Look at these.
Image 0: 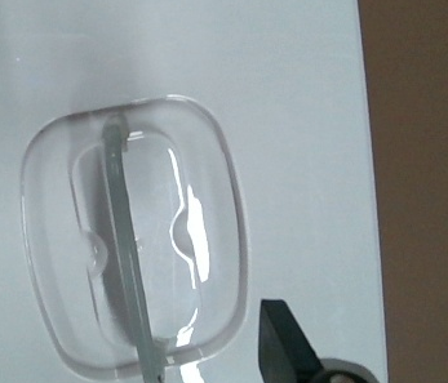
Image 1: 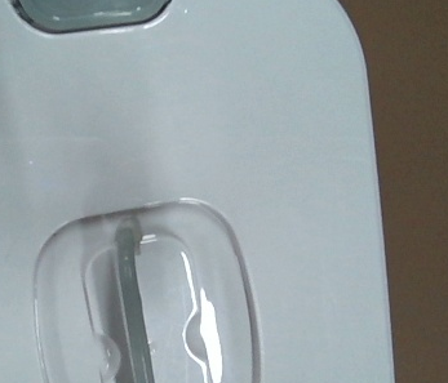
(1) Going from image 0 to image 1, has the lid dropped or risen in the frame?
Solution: Dropped.
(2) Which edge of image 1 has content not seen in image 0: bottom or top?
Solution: Top.
